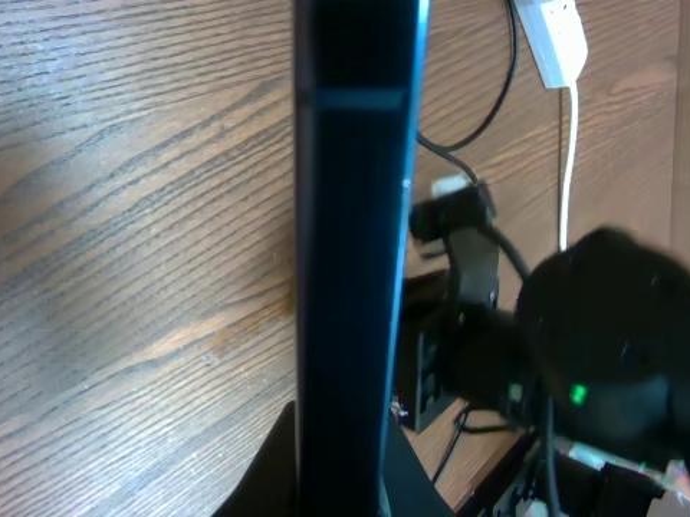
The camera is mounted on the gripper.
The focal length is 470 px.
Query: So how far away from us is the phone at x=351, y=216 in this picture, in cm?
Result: 4.9 cm.
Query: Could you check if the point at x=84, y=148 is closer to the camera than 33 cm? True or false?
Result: True.
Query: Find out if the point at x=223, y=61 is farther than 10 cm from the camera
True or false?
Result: True.
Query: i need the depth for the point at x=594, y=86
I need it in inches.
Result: 23.3 in.
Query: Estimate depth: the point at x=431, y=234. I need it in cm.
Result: 25.2 cm.
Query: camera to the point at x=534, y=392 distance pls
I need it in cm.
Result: 22.5 cm.
